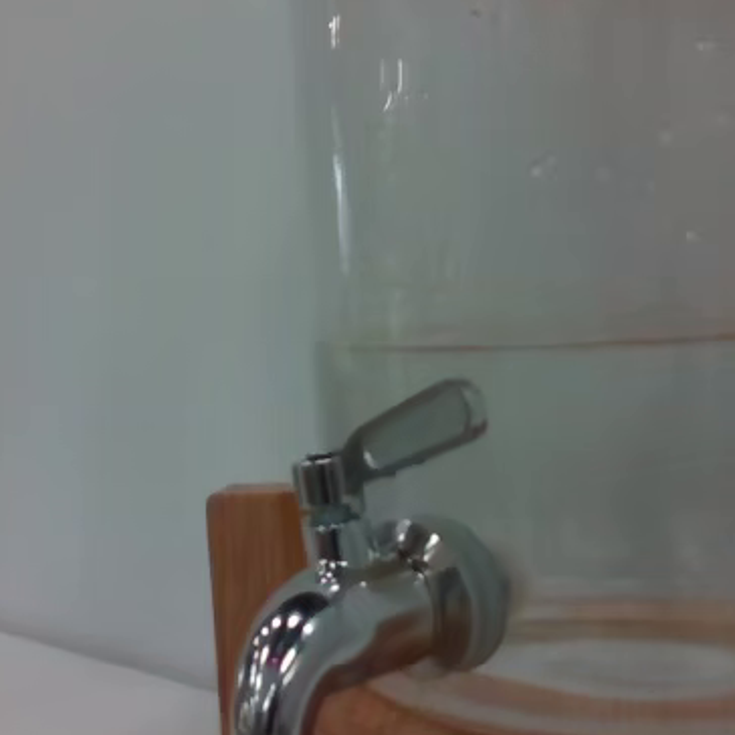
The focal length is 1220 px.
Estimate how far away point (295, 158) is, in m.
0.53
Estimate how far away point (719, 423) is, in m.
0.24
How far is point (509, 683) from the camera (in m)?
0.25
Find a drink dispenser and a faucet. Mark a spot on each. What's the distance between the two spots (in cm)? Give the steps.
Drink dispenser: pixel (643, 136), depth ≈ 23.7 cm
Faucet: pixel (408, 594), depth ≈ 24.2 cm
Offset in the image plane ≈ 10.0 cm
Depth offset = 24.2 - 23.7 = 0.5 cm
Total distance = sqrt(offset in the image plane^2 + depth offset^2) = sqrt(10.0^2 + 0.5^2) = 10.0 cm
